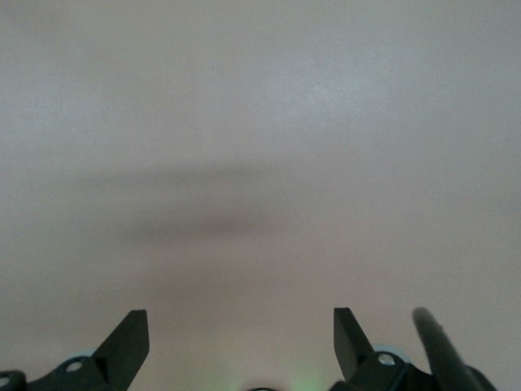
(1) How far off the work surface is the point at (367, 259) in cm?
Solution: It's 0.0cm up.
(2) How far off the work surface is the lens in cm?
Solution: It's 58.5cm up.
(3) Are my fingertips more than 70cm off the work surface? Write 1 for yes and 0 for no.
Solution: 0
